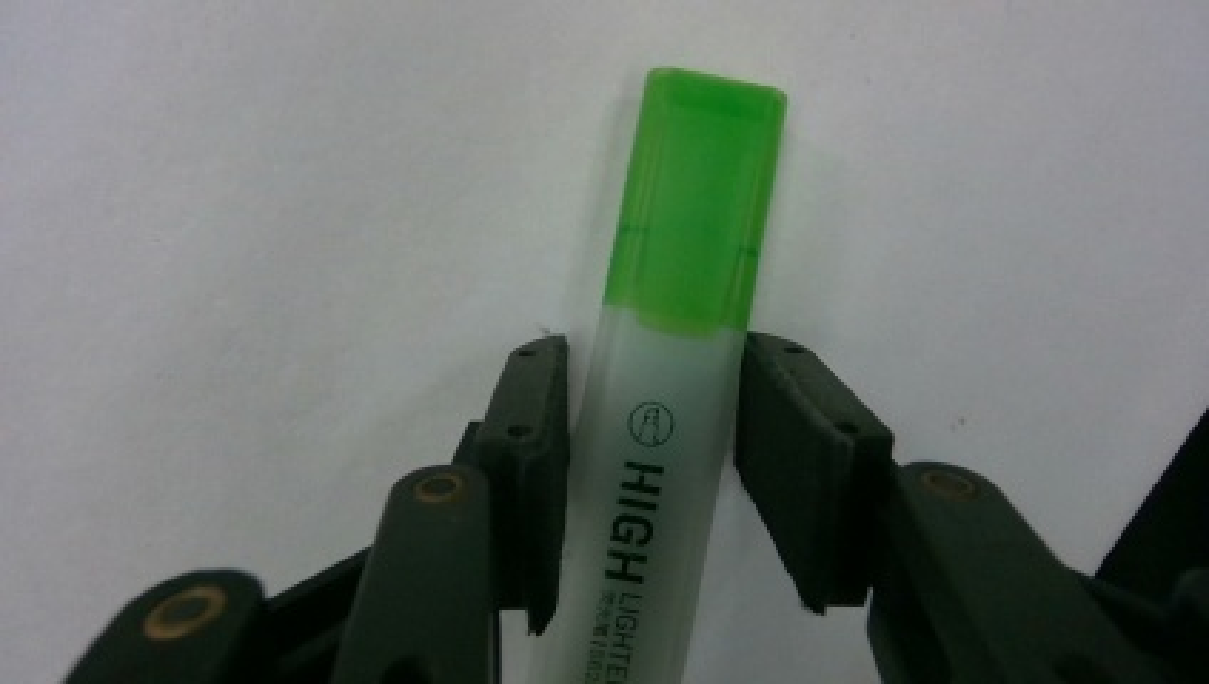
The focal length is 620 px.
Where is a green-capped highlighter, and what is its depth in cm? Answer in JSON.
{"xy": [651, 431], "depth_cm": 8.9}
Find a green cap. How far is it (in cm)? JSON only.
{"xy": [708, 138], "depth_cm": 10.2}
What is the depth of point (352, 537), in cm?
11.1
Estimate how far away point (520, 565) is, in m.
0.070
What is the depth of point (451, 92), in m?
0.112
